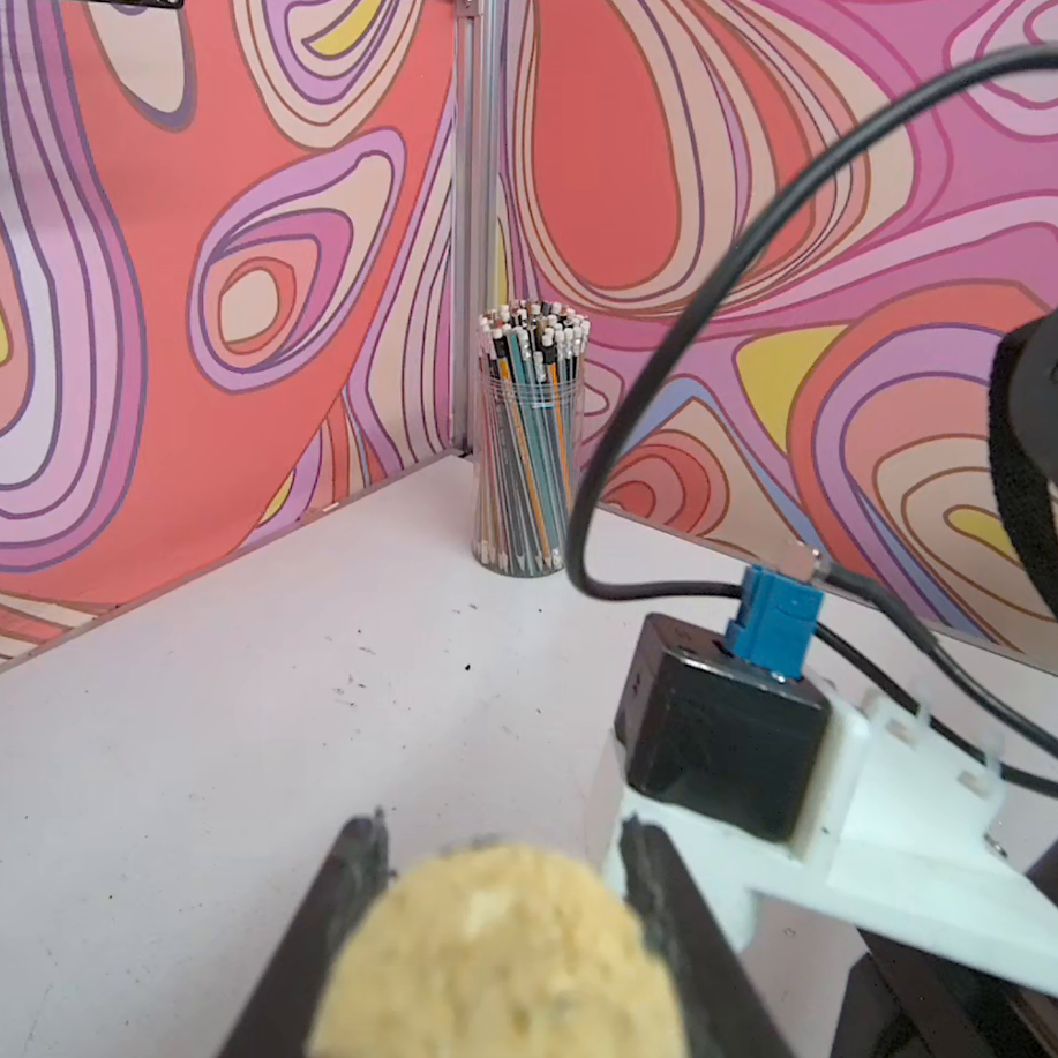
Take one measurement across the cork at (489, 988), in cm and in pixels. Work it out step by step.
Actual size ≈ 3.1 cm
Edge pixels: (325, 988), (674, 988)
Apparent size = 674 - 325 = 349 px
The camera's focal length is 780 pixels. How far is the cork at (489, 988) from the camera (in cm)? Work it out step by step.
Distance from the camera = focal length · actual size / apparent size = 780 · 3.1 / 349 = 6.9 cm
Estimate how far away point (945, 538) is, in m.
0.61
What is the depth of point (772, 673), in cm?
14.3
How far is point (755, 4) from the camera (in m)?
0.60
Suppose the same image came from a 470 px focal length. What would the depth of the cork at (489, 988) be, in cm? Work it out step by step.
Distance from the camera = focal length · actual size / apparent size = 470 · 3.1 / 349 = 4.2 cm
